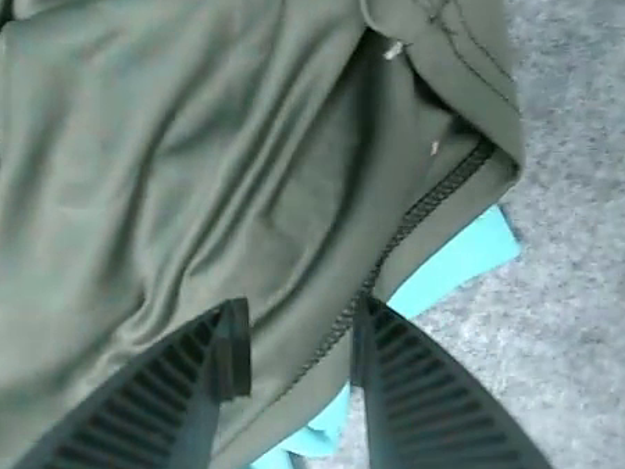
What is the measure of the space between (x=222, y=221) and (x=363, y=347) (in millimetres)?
55

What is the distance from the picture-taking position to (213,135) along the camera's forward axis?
0.152 meters

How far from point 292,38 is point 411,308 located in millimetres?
95

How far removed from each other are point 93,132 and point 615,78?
0.149m

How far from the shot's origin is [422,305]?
0.661ft

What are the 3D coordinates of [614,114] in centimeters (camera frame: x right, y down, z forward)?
(9.0, -3.6, 19.2)

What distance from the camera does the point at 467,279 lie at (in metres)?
0.202

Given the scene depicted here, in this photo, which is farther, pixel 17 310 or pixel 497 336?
pixel 497 336

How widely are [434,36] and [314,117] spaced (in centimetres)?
3.6

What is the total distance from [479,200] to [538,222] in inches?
0.96

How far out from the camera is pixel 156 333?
16.9 centimetres

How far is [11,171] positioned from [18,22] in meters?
0.035

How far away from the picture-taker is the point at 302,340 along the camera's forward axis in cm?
16.4

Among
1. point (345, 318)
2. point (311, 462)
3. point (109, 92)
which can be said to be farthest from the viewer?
point (311, 462)

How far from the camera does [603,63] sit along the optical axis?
0.187 meters

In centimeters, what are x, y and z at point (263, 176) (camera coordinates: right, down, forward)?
(-1.2, -1.4, 15.5)

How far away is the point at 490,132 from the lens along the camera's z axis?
180mm

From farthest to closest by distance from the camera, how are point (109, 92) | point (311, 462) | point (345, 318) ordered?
point (311, 462) → point (345, 318) → point (109, 92)

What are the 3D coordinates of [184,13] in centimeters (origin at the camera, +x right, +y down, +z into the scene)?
(-3.0, -5.2, 14.5)

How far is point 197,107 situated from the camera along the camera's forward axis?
153 millimetres

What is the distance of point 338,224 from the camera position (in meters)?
0.162
